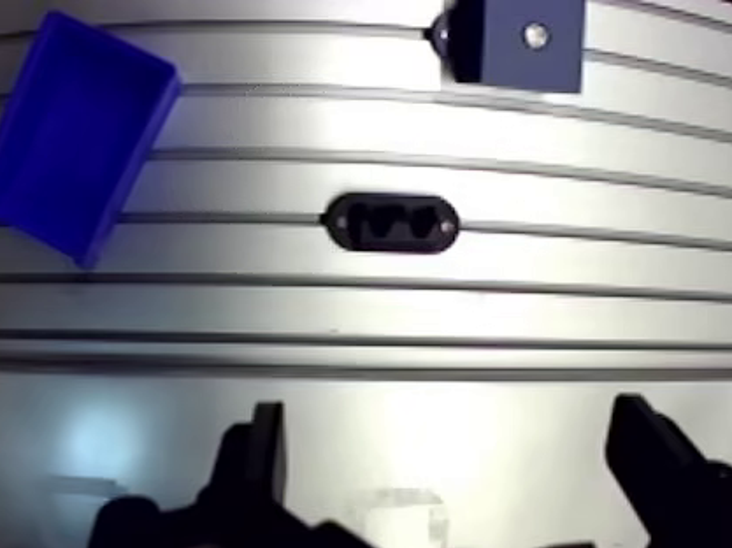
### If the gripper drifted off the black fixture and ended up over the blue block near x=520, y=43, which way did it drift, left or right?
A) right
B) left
A

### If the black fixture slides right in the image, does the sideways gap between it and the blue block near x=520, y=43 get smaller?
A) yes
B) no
A

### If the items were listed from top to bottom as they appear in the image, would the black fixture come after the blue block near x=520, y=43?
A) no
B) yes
B

